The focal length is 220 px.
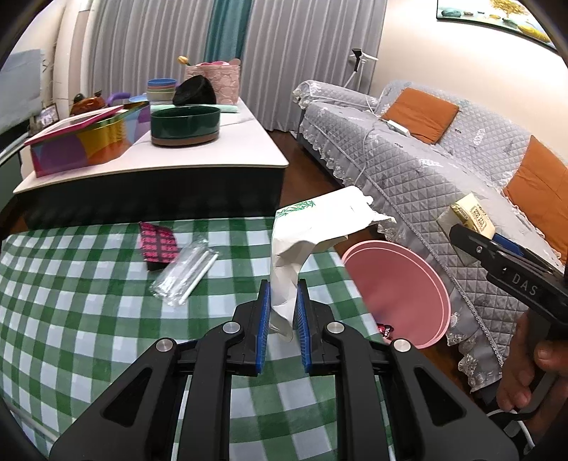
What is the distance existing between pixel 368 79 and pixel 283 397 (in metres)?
2.578

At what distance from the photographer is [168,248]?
10.46 inches

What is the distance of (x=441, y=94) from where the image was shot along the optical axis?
98.6cm

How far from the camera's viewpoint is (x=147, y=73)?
1293mm

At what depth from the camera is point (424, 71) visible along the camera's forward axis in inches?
44.28

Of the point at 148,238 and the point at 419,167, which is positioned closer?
the point at 148,238

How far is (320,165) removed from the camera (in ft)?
4.903

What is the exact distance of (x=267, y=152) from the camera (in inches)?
14.16

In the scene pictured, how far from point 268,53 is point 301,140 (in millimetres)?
968

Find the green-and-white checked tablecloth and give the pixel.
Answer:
(88, 319)

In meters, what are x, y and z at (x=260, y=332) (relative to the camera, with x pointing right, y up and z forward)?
(-0.009, -0.038, 0.075)

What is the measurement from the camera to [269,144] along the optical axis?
0.404 metres

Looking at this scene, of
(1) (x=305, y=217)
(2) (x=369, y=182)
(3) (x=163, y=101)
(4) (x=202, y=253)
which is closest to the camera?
(1) (x=305, y=217)

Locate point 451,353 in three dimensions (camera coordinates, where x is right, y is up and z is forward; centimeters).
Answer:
(54.7, -40.2, 47.1)

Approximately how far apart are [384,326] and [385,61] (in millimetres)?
2360

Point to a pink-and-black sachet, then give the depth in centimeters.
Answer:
(158, 244), 25.7 centimeters

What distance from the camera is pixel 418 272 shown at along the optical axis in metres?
0.414

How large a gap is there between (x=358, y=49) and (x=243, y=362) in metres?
2.340

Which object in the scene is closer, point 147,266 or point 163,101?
point 147,266
